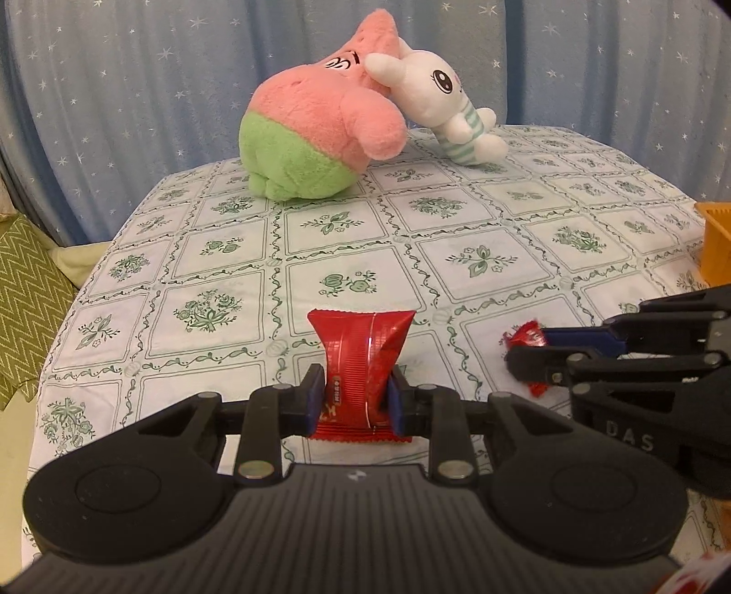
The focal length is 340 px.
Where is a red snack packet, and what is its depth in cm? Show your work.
Pixel: (361, 366)
Opposite edges: (360, 442), (361, 313)
Size in pixels = √((361 − 360)² + (442 − 313)²) = 129 px
Real size ≈ 5.6 cm
Depth = focal length × real size ÷ size in pixels = 340 × 5.6 ÷ 129 = 14.8 cm
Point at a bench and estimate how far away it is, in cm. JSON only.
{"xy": [457, 256], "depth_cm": 24.7}
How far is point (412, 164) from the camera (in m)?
0.391
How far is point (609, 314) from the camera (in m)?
0.190
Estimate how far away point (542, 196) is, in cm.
31.2
